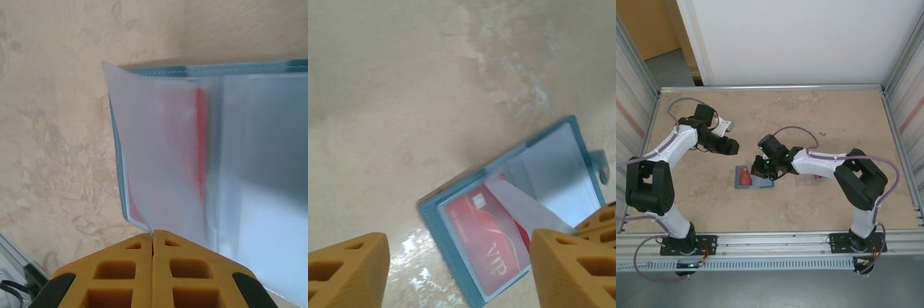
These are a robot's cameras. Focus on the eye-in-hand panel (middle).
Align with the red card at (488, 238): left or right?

right

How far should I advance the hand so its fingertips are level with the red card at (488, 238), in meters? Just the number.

0.088

